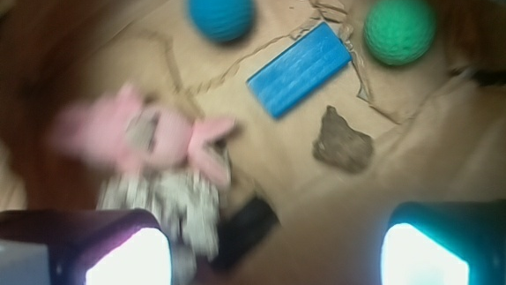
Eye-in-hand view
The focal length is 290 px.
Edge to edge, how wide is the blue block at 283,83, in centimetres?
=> Roughly 3.0 cm.
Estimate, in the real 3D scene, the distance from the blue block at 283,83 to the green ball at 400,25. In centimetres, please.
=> That's roughly 7.4 cm.
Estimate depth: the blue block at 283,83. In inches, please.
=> About 7.1 in.
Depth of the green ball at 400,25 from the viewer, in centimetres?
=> About 15.8 cm.
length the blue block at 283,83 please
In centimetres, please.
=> Best guess, 6.2 cm.
